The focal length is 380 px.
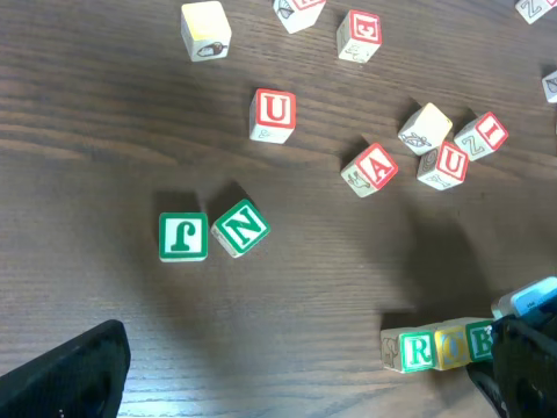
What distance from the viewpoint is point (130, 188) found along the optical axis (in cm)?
28.1

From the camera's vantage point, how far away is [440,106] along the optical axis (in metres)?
0.37

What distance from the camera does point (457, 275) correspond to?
0.34m

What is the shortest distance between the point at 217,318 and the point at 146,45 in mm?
219

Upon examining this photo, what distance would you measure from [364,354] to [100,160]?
249 mm

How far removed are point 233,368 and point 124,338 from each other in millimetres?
192

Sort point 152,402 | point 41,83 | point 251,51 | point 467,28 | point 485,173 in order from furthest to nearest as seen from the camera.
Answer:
point 467,28, point 485,173, point 251,51, point 41,83, point 152,402

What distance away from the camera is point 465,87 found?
0.38 meters

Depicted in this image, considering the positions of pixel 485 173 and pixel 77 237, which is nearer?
pixel 77 237

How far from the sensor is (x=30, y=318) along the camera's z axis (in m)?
0.25

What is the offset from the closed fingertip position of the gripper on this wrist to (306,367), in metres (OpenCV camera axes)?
(0.015, 0.087, 0.191)

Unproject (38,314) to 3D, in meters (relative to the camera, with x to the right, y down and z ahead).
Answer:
(-0.152, 0.067, 0.251)

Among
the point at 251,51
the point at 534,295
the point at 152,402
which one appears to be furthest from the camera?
the point at 251,51

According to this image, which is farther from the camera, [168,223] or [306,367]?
[306,367]

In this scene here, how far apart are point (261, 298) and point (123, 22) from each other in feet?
0.79

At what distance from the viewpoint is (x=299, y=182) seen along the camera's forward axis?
0.32m

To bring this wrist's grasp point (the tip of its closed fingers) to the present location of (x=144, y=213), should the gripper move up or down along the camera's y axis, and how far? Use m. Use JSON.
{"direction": "up", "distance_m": 0.031}

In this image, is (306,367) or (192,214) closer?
(192,214)

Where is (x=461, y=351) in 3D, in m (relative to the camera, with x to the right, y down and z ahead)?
(0.145, 0.113, 0.288)

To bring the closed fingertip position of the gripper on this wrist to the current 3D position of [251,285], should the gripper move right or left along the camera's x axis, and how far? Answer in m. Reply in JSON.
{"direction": "left", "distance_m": 0.027}

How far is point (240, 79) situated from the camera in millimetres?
320

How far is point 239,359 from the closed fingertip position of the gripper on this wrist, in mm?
198

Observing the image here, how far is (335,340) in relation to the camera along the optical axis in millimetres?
295

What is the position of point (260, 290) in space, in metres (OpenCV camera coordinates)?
(-0.013, 0.062, 0.289)

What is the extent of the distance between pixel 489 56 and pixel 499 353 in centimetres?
41.9

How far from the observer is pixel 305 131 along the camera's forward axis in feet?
1.07

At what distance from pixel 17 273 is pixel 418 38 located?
401mm
